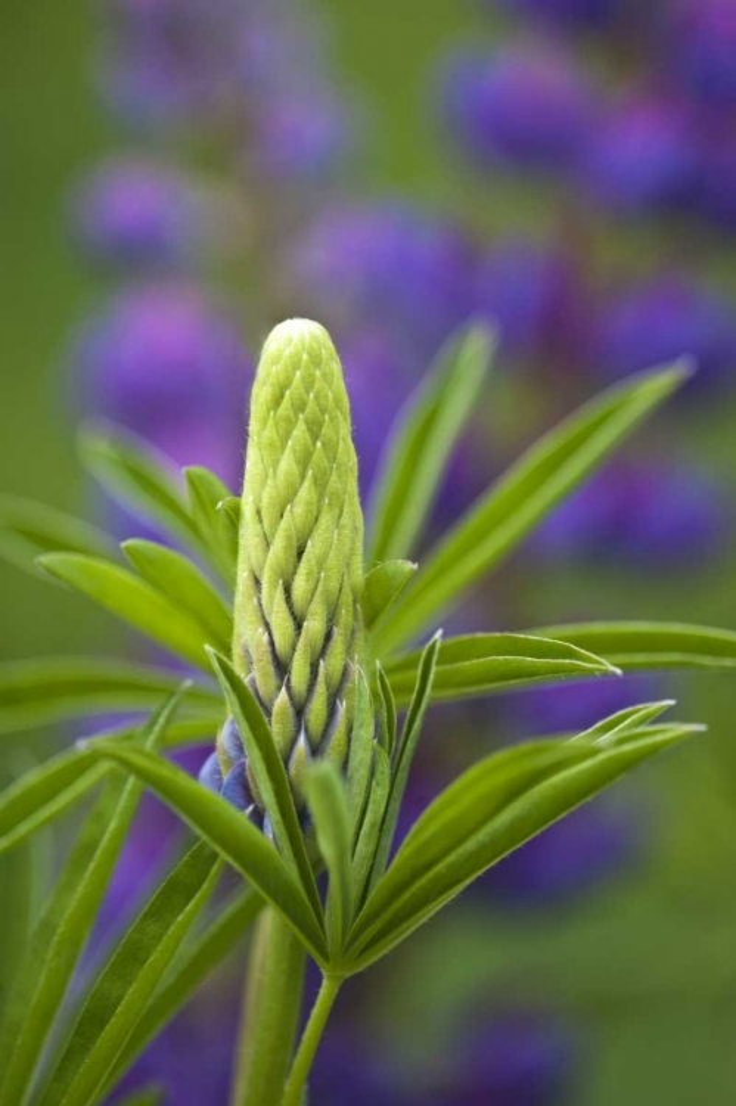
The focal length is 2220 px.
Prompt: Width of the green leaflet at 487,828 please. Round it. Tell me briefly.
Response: Side to side, the width of the green leaflet at 487,828 is about 1 cm.

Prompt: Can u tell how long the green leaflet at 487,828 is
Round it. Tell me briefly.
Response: Measured along its longest side, the green leaflet at 487,828 is about 5 cm.

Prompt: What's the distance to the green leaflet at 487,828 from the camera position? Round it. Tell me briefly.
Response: Looking through the camera, the green leaflet at 487,828 is about 27 cm away.

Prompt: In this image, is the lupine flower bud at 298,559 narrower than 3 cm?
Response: Yes.

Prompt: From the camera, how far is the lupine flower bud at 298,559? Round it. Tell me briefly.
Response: The distance from the camera to the lupine flower bud at 298,559 is 28 cm.

